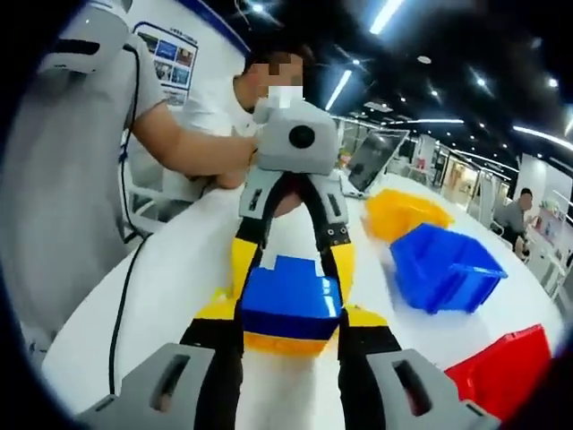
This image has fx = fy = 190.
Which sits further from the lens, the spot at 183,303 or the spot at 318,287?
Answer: spot at 183,303
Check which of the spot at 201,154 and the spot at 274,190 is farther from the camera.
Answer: spot at 201,154
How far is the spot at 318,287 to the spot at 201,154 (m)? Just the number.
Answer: 0.319
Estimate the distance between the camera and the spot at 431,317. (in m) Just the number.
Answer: 0.161
